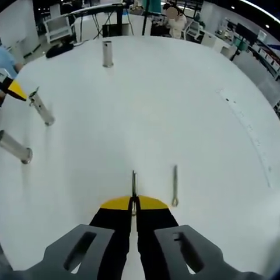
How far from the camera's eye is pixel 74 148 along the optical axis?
0.481ft

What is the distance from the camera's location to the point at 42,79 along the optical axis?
8.44 inches

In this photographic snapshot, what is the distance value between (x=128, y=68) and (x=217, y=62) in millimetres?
473

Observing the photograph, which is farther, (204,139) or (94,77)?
(94,77)

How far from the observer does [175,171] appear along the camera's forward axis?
15.1 cm

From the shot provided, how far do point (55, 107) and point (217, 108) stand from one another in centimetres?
32.5

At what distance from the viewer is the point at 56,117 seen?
0.546 ft

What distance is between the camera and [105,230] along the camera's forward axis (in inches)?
2.04

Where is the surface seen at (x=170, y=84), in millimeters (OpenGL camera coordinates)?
(65, 117, -237)

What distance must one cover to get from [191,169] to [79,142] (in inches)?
6.08

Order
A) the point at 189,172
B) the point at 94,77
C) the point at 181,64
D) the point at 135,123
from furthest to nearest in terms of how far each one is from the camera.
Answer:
1. the point at 181,64
2. the point at 94,77
3. the point at 135,123
4. the point at 189,172

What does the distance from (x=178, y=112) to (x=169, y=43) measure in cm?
42.9

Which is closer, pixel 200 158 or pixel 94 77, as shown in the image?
pixel 200 158

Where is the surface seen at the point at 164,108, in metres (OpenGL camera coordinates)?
(0.041, 0.053, -0.199)

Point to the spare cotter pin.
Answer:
(175, 185)

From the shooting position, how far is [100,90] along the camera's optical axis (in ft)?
0.668

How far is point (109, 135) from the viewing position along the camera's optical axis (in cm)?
16.3

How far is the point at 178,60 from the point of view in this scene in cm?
31.7
